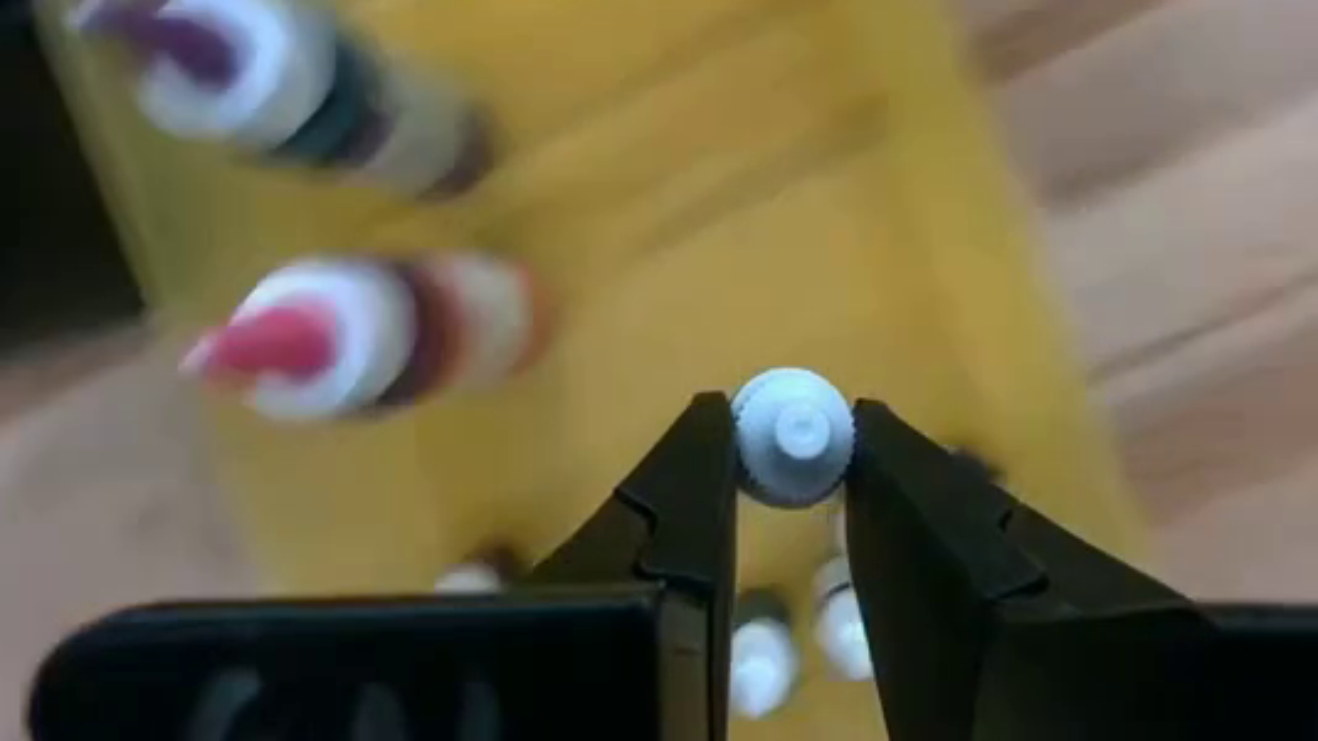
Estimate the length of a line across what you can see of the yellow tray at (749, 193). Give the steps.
True size ~ 24.5 cm
Opposite edges: (125, 231), (1015, 188)
Apparent size = sqrt((1015 - 125)**2 + (231 - 188)**2) = 891 px
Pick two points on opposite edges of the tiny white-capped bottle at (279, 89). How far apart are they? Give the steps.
True size ~ 3.2 cm
Opposite edges: (260, 158), (305, 1)
Apparent size = sqrt((305 - 260)**2 + (158 - 1)**2) = 163 px
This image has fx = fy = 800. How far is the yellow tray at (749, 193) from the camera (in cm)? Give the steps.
Distance = focal length * true size / apparent size = 800 * 24.5 / 891 = 22.0 cm
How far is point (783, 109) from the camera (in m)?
0.230
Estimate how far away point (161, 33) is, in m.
0.129
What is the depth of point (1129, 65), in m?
0.224
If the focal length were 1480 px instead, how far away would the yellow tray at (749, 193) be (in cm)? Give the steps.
Distance = focal length * true size / apparent size = 1480 * 24.5 / 891 = 40.7 cm
